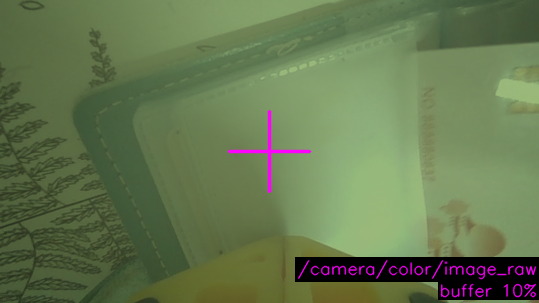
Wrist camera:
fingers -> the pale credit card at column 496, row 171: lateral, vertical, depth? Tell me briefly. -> 5.3 centimeters to the right, 1.7 centimeters up and 1.0 centimeters forward from the fingertips.
